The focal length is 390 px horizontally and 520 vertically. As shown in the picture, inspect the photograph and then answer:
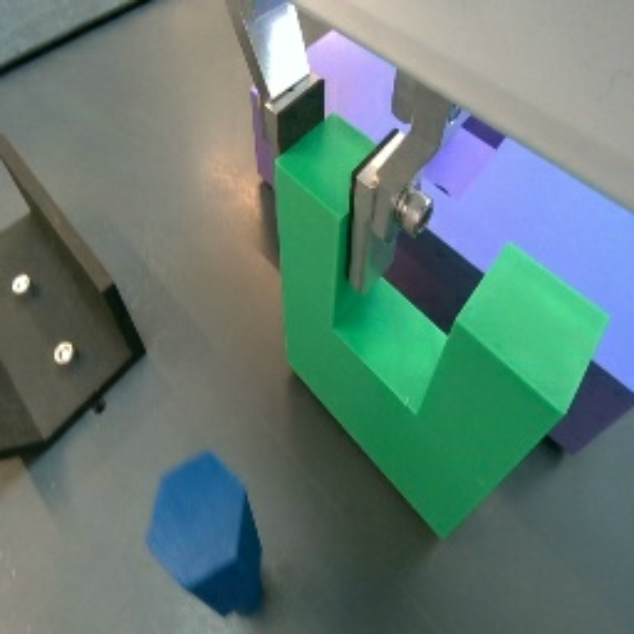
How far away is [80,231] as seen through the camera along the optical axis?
25.5 cm

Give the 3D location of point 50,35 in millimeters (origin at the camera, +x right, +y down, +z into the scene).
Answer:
(-233, -190, 345)

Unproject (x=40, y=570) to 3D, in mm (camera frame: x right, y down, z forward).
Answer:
(-118, 84, 168)

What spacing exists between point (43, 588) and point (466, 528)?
0.190 metres

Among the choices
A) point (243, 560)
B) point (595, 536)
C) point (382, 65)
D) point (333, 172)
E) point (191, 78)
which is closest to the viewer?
point (243, 560)

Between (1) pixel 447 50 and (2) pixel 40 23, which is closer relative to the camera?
(1) pixel 447 50

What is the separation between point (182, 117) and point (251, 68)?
206 mm

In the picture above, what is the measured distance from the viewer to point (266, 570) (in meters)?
0.171

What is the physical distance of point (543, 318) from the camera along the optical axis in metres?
0.106

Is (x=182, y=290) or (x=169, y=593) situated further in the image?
(x=182, y=290)

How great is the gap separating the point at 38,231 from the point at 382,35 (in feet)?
0.830

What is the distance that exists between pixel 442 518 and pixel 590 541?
0.074m

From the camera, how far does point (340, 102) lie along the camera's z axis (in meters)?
0.231

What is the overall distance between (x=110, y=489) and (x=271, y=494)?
77mm

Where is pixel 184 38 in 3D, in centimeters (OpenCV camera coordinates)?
(-11.8, -19.7, 36.2)

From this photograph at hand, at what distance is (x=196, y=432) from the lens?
0.197 meters

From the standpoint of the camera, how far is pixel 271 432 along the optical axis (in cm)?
19.8

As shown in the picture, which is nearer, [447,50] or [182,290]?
[447,50]

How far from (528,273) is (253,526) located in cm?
9.7

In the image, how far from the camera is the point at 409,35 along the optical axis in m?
0.073

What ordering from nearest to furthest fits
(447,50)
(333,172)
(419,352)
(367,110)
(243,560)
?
(447,50)
(243,560)
(333,172)
(419,352)
(367,110)

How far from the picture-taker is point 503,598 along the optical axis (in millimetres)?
168

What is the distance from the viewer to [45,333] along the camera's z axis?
213 millimetres
